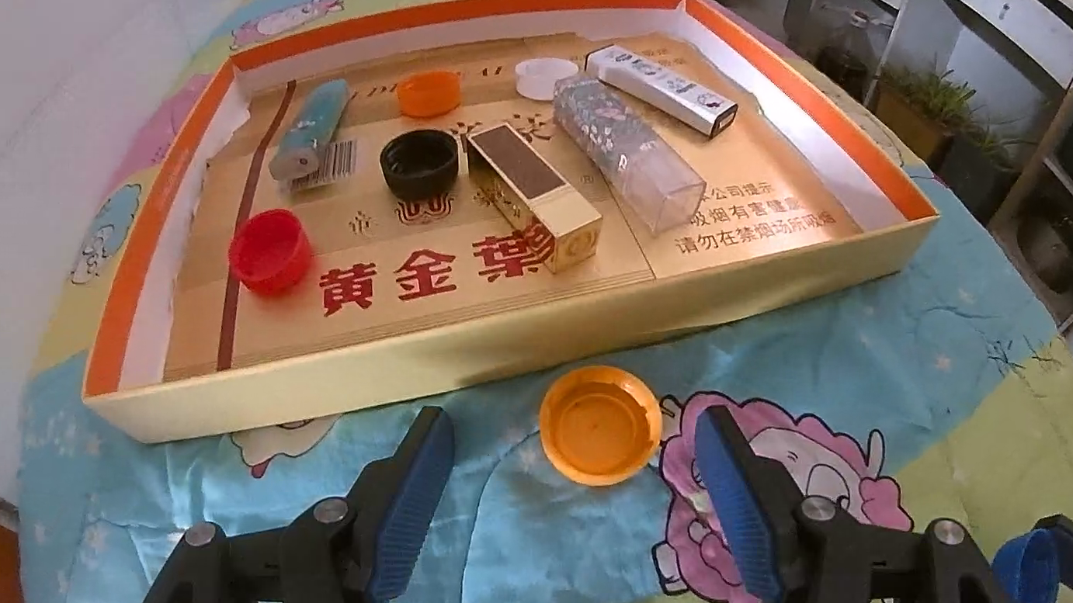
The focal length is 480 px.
Query: Which way in the image should the red cap at 269,250 be dragged so it ends up nearer the orange bottle cap at 601,436, left or right?
Result: Right
Query: If a gradient fades the image to black at its bottom edge, which of the orange bottle cap at 601,436 or the red cap at 269,250 would be dimmed more?
Result: The orange bottle cap
Query: For an arm entering from the right edge of the camera's view, which of the red cap at 269,250 or the orange bottle cap at 601,436 is first in line?
Result: The orange bottle cap
